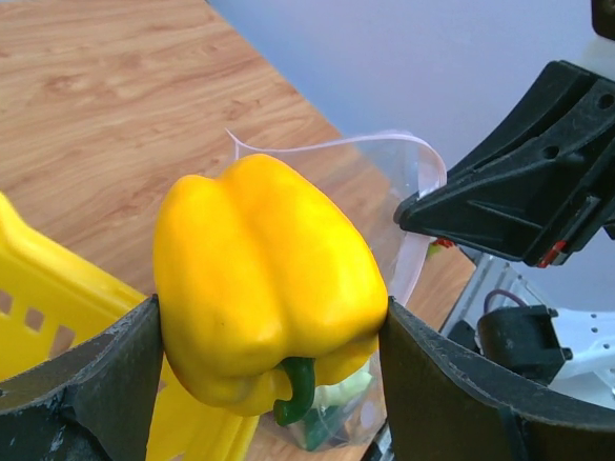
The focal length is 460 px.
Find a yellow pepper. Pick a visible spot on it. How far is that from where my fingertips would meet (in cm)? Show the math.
Where the fingertips would meet: at (274, 310), depth ~ 14.9 cm
Yellow pepper: at (266, 264), depth ~ 12.9 cm
Ahead = object depth - fingertip depth = 12.9 - 14.9 = -2.0 cm
Right of the fingertips ~ -0.2 cm
Down from the fingertips ~ -1.5 cm
Straight-line distance = sqrt(ahead**2 + right**2 + down**2) = sqrt((-2.0)**2 + (-0.2)**2 + (-1.5)**2) = 2.5 cm
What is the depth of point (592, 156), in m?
0.223
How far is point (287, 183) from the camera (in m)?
0.143
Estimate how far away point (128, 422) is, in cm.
10.8
